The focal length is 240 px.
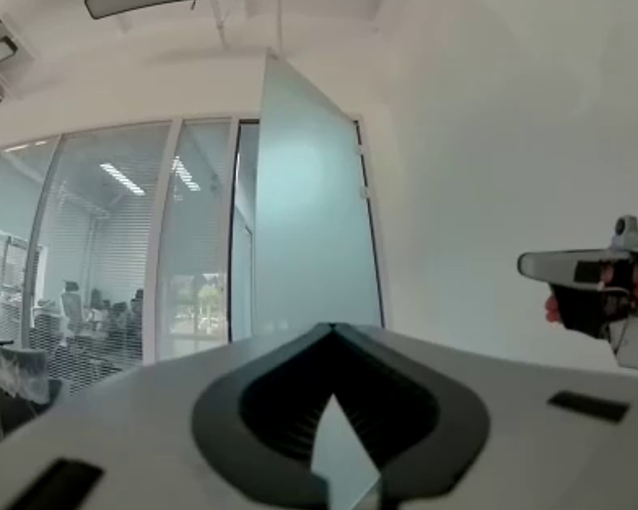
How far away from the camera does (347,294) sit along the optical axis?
1.23 metres

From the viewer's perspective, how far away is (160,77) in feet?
5.10

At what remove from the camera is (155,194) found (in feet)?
4.68

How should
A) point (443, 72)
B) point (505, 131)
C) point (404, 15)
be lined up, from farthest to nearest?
1. point (404, 15)
2. point (443, 72)
3. point (505, 131)

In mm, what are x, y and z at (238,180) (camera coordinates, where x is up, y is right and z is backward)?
(484, -543, -1545)

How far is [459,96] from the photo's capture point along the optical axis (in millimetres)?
964

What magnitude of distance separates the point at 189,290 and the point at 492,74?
1.93 metres

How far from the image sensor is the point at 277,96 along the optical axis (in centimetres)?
99.2

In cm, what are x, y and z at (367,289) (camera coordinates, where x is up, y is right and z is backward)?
(-20.0, 27.1, -140.3)

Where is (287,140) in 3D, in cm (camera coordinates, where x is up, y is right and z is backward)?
(50.6, -14.9, -101.6)

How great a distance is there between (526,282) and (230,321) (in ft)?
4.71

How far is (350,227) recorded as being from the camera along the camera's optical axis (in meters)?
1.36

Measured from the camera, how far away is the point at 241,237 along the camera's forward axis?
1508 mm

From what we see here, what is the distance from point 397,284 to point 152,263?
4.890 ft

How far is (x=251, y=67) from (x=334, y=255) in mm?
1729

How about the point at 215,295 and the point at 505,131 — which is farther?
the point at 215,295

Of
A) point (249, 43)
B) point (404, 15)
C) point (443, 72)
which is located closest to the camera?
point (443, 72)

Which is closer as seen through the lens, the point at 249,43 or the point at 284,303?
the point at 284,303

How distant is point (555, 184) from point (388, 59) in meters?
1.89

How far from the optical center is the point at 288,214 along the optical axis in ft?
3.18

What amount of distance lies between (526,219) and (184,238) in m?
1.72

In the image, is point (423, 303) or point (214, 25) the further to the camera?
point (214, 25)

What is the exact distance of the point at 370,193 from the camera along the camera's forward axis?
155.2 centimetres
